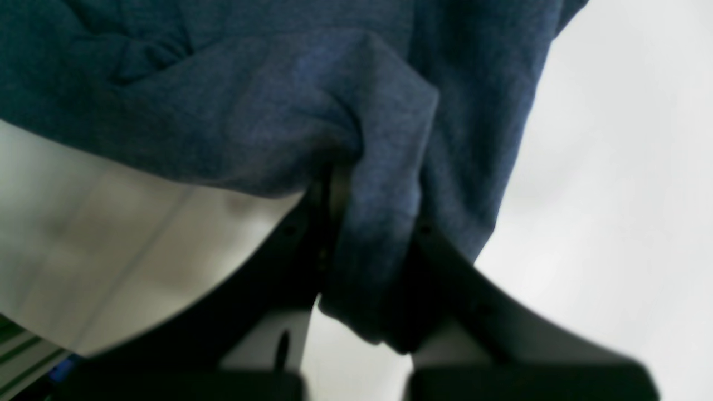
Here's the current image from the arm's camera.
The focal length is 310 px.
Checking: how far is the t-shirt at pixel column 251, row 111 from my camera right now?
Roughly 5.0 in
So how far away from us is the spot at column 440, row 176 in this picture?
Roughly 5.2 in
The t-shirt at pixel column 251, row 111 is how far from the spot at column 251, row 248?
Roughly 3.2 in
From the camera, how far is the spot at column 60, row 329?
Roughly 6.8 in
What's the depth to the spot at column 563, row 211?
Roughly 7.3 in
